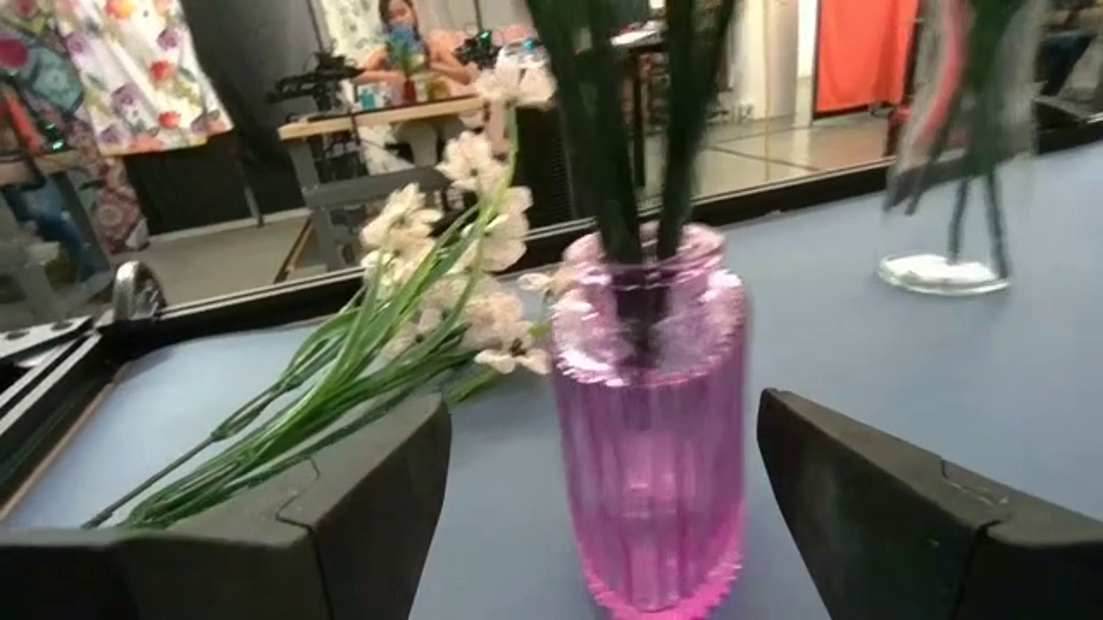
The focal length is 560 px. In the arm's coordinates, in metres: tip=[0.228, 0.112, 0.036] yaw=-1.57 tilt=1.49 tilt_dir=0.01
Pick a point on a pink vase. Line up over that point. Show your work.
Pink vase: at (652, 438)
Going straight down, the gripper lands at: (608, 412)
Gap right in the picture ≈ 0.008 m
Gap up in the picture ≈ -0.009 m
Picture right, in the arm's axes = (cos(yaw), sin(yaw)) = (cos(-1.57), sin(-1.57)) = (0.001, -1.000)
Picture up, in the arm's axes = (-sin(yaw), cos(yaw)) = (1.000, 0.001)
Move = gap right × picture right + gap up × picture up = 0.008 × (0.001, -1.000) + (-0.009) × (1.000, 0.001) = (-0.009, -0.008) m
Target = tip + move = (0.228, 0.112) + (-0.009, -0.008) = (0.219, 0.104) m
Length of the move = √((-0.009)² + (-0.008)²) = 0.012 m
Lined up before moving (within 0.02 m)? 0.012 < 0.02, so yes
